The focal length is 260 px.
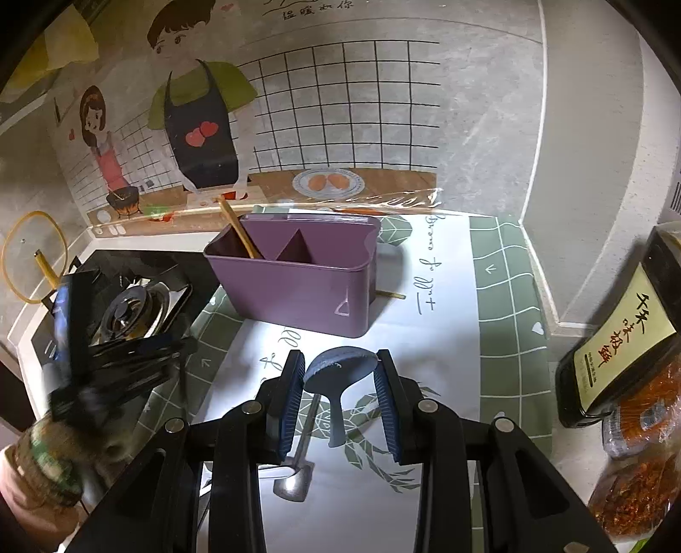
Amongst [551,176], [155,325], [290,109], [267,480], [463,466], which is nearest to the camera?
[463,466]

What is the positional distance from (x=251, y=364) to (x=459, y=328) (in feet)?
0.821

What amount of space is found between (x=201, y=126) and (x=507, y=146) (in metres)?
0.483

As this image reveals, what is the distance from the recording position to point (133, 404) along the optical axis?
0.244 meters

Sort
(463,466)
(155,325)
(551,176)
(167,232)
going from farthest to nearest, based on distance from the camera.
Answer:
(167,232) > (155,325) > (551,176) > (463,466)

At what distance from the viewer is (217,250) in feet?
0.941

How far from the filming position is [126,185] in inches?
18.89

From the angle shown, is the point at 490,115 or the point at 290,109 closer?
the point at 490,115

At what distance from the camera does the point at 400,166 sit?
1.104ft

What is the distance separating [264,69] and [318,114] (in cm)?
11.2

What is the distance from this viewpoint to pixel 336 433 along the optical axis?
122mm

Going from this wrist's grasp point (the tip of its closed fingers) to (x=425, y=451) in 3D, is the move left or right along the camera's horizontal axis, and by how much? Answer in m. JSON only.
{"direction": "right", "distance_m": 0.023}

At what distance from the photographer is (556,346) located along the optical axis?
0.210m

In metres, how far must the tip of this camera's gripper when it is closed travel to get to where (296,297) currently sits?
0.151

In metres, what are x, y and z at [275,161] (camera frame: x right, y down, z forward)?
(-0.103, -0.205, 0.378)

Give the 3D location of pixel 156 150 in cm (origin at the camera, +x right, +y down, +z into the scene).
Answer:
(-38.5, -29.1, 39.2)

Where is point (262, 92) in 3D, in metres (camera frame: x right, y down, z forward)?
(-0.112, -0.286, 0.291)

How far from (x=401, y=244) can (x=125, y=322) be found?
18.01 inches

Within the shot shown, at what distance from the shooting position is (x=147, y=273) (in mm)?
437

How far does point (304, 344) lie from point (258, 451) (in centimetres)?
23.9

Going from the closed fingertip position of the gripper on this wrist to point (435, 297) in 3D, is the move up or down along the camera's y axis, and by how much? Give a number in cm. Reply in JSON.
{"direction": "up", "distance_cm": 2.6}

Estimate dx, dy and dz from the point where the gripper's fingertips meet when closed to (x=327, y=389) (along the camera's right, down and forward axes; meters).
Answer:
(-0.007, 0.011, -0.013)

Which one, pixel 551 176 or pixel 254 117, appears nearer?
pixel 551 176

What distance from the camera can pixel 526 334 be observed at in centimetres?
23.3

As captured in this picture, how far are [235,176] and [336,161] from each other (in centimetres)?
19.1

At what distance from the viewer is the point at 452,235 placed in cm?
34.9
